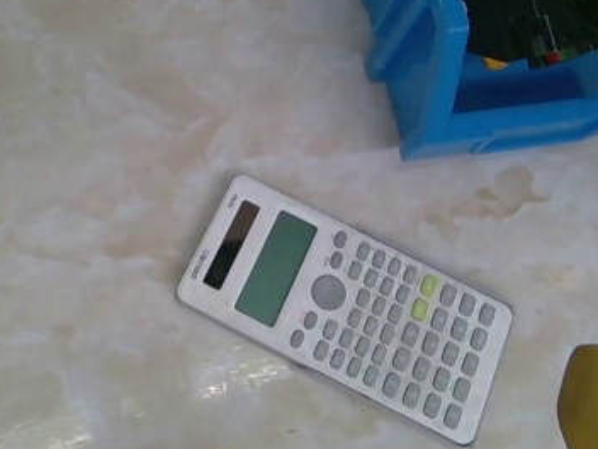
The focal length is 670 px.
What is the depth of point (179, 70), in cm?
41.0
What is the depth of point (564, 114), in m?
0.360
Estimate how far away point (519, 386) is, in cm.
36.1
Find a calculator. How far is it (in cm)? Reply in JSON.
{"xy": [347, 305], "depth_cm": 35.5}
